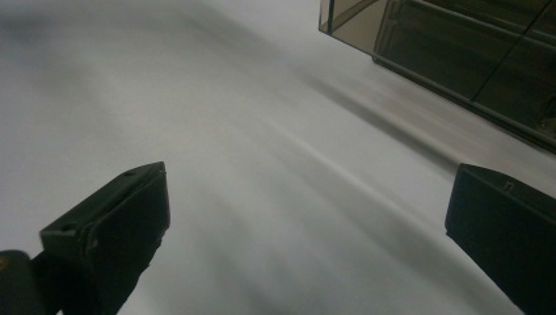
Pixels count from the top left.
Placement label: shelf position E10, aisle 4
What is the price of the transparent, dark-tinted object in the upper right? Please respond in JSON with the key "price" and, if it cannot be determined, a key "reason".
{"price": null, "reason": "The price cannot be determined from the photo."}
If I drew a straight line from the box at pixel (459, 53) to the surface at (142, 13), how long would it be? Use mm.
~280 millimeters
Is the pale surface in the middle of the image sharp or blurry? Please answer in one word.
Blurry
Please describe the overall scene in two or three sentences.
The photo shows a pale, whitish-grey surface with soft, blurred streaks of shadow and light. Two dark gripper fingers enter from the lower left and lower right edges. A transparent, dark-tinted object with straight edges is partly visible in the upper right corner.
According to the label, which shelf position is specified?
The specified shelf position is E10.
